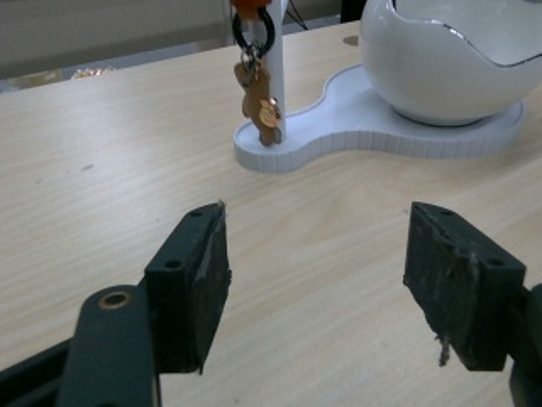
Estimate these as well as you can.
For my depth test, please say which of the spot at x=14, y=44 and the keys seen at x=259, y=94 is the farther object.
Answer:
The spot at x=14, y=44
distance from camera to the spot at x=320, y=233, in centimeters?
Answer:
~21.2 cm
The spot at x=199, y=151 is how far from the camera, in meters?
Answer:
~0.283 m
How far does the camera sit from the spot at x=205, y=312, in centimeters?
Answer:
~8.0 cm
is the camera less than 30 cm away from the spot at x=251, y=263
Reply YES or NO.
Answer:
YES
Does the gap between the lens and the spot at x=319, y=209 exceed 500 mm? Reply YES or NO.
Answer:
NO
